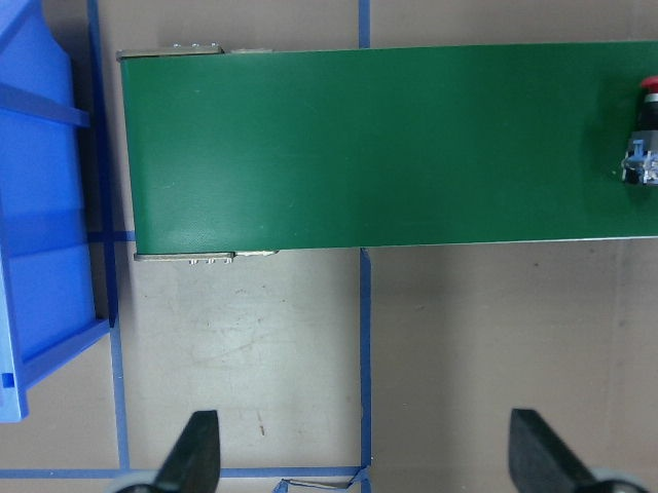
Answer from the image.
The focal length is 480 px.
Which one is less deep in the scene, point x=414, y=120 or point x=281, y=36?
Point x=414, y=120.
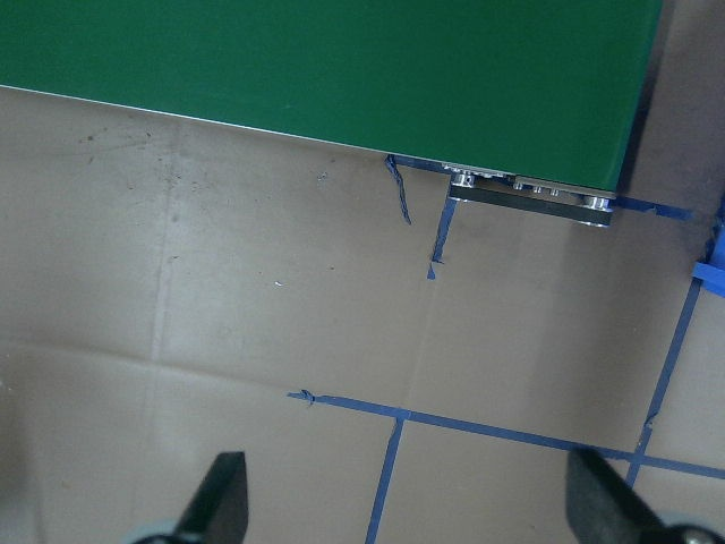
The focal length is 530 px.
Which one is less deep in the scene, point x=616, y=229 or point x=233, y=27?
Point x=233, y=27.
